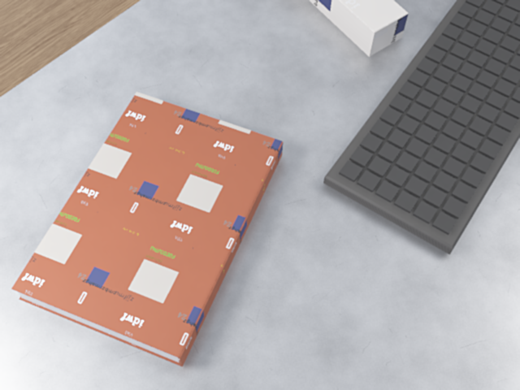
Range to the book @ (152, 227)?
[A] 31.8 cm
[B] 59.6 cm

[B] 59.6 cm

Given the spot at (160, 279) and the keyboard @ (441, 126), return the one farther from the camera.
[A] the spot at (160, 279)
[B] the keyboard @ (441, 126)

[B] the keyboard @ (441, 126)

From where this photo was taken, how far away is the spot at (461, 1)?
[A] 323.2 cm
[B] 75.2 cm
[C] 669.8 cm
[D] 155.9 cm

[B] 75.2 cm

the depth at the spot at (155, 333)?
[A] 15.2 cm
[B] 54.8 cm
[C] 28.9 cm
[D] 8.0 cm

[B] 54.8 cm

